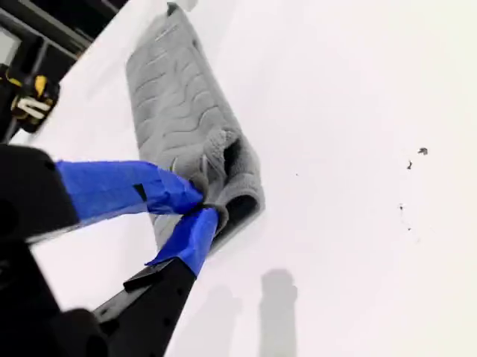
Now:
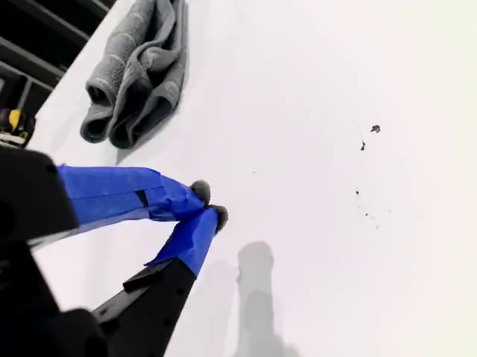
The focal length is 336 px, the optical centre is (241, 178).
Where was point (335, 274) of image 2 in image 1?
[370, 291]
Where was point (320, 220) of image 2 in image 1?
[360, 240]
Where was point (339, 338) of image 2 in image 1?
[371, 347]
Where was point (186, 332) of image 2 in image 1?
[222, 322]
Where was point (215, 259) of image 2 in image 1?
[253, 260]
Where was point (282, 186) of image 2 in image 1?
[324, 202]
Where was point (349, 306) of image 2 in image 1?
[383, 321]
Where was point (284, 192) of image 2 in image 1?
[325, 208]
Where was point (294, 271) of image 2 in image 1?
[332, 283]
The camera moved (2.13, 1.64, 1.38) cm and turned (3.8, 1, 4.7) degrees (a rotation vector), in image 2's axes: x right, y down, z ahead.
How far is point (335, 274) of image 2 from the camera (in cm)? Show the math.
In image 1: (370, 291)
Lens distortion: small
With the camera's turn undone = (370, 291) rotated by (-3.8, -1, -4.7) degrees = (376, 304)
Disparity in x = 376 − 335 = 41 px
Pixels from centre = 376 − 241 = 135 px
Depth = (focal length × move right − pixels from centre × move ahead) ÷ disparity = (336 × 2.13 − 135 × 1.38) ÷ 41 = (715.68 − 186.3) ÷ 41 = 529.38 ÷ 41 = 12.9 cm
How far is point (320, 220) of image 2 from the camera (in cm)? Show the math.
In image 1: (360, 240)
Lens distortion: small
With the camera's turn undone = (360, 240) rotated by (-3.8, -1, -4.7) degrees = (361, 253)
Disparity in x = 361 − 320 = 41 px
Pixels from centre = 361 − 241 = 120 px
Depth = (focal length × move right − pixels from centre × move ahead) ÷ disparity = (336 × 2.13 − 120 × 1.38) ÷ 41 = (715.68 − 165.6) ÷ 41 = 550.08 ÷ 41 = 13.4 cm
